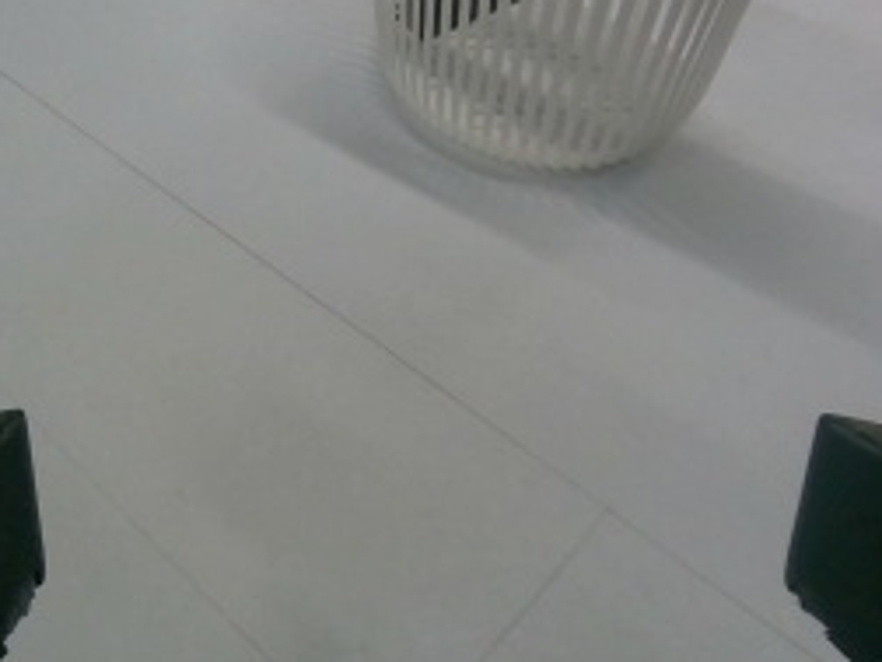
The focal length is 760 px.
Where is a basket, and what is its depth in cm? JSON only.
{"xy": [561, 75], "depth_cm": 23.9}
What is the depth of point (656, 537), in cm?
20.7
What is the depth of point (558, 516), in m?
0.212
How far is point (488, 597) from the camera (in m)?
0.201
